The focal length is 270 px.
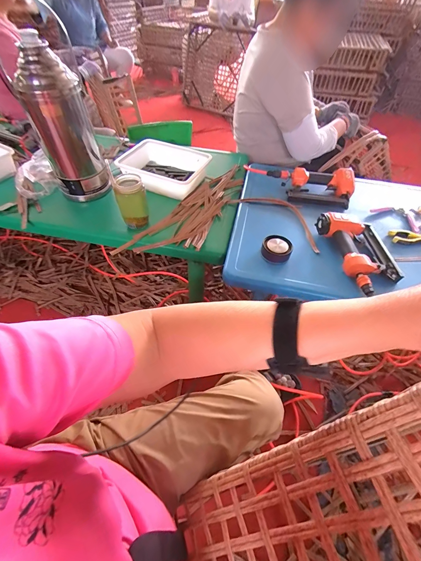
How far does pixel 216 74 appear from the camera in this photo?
7.191 feet

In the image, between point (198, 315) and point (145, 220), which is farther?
point (145, 220)

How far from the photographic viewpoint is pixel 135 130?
1.01 meters

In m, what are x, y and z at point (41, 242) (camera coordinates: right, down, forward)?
(-0.757, -0.168, 1.193)

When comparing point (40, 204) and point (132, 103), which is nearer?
point (40, 204)

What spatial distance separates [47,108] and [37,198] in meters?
0.27

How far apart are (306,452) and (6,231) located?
139.3 cm

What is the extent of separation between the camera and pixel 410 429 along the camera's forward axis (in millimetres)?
220

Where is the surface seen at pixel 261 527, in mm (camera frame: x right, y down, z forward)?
(59, 286, 309)

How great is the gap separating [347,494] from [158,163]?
3.122 feet

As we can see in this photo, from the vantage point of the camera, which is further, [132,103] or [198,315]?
[132,103]

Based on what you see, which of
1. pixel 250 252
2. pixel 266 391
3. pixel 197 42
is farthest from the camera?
pixel 197 42

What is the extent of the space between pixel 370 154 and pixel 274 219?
643mm

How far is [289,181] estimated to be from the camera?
2.803 ft

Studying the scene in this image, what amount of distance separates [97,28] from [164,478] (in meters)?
2.37

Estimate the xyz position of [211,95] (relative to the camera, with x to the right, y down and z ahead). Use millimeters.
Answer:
(12, -1579, 2272)

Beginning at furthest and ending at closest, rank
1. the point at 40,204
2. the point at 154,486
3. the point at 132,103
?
the point at 132,103 → the point at 40,204 → the point at 154,486

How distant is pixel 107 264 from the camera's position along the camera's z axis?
1.19 meters

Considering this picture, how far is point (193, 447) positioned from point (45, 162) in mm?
843

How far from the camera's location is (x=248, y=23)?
2.04 m

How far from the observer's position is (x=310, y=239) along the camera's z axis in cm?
72.4

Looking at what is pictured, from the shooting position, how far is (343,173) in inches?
33.13

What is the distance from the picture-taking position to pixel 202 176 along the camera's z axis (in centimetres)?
85.2
